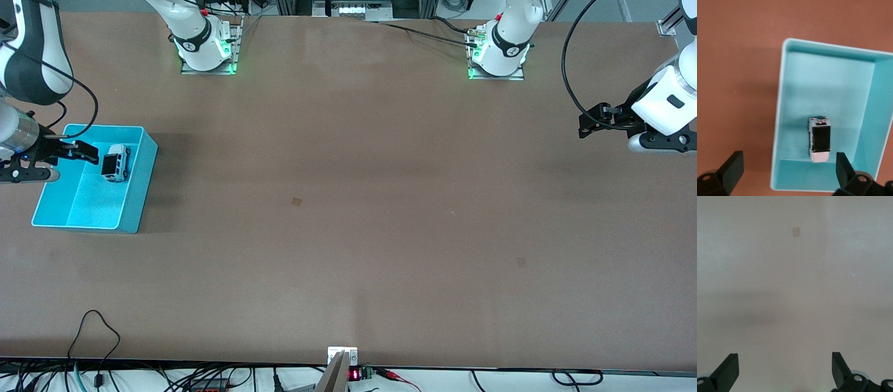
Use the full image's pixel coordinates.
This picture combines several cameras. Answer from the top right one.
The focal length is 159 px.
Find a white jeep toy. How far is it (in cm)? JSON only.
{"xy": [819, 139], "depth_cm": 38.0}
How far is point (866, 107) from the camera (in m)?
0.42
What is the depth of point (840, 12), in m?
0.37
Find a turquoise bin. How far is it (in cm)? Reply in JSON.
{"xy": [781, 102], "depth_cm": 33.4}
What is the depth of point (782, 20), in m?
0.36
